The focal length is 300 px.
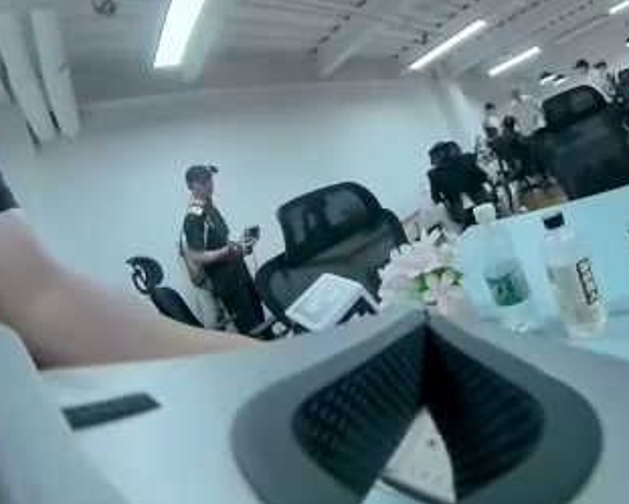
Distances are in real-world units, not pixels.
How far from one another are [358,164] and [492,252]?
3.55 m

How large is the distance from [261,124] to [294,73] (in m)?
0.83

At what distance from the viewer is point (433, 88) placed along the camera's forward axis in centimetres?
433.5

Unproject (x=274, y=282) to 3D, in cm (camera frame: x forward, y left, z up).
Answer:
(88.6, 10.8, -8.1)

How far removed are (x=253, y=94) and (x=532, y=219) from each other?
3356 mm

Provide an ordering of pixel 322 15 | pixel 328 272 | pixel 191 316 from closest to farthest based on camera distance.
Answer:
pixel 328 272 → pixel 191 316 → pixel 322 15

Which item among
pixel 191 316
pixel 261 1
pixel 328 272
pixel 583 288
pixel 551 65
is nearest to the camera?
pixel 583 288

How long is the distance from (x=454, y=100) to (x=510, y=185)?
197.6 cm

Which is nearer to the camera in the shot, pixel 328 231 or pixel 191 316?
pixel 328 231

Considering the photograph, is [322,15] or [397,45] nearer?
[322,15]

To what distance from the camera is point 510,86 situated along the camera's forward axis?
3840 mm

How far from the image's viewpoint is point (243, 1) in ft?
7.50

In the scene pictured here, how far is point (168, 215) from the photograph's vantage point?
307.3cm

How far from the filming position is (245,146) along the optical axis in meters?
3.33

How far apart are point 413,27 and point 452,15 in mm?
701

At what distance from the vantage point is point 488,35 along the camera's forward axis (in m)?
3.49

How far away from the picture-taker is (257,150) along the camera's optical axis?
337.3 centimetres

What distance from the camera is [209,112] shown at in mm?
3187

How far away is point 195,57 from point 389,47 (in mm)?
2886

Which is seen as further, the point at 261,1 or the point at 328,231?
the point at 261,1

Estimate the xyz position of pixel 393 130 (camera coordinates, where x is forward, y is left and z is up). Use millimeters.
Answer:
(4005, -1052, 1695)

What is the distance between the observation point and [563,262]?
315 mm

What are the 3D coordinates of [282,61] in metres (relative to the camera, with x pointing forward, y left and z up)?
(3.449, 0.544, 2.281)
